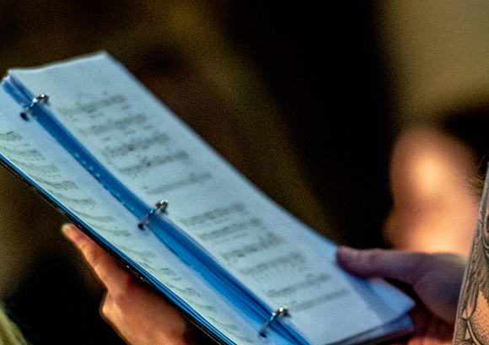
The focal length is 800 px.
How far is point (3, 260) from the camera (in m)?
0.497
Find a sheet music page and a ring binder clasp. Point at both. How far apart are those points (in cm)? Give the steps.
Sheet music page: at (209, 200), depth ≈ 52.5 cm
Ring binder clasp: at (152, 212), depth ≈ 48.8 cm
Gap across the image ≈ 3.4 cm
Depth gap = 52.5 - 48.8 = 3.7 cm
Straight-line distance = sqrt(gap across the image^2 + depth gap^2) = sqrt(3.4^2 + 3.7^2) = 5.0 cm
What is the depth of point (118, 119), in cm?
53.7
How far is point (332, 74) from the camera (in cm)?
67.7
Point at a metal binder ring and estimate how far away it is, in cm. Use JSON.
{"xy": [272, 319], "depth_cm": 47.3}
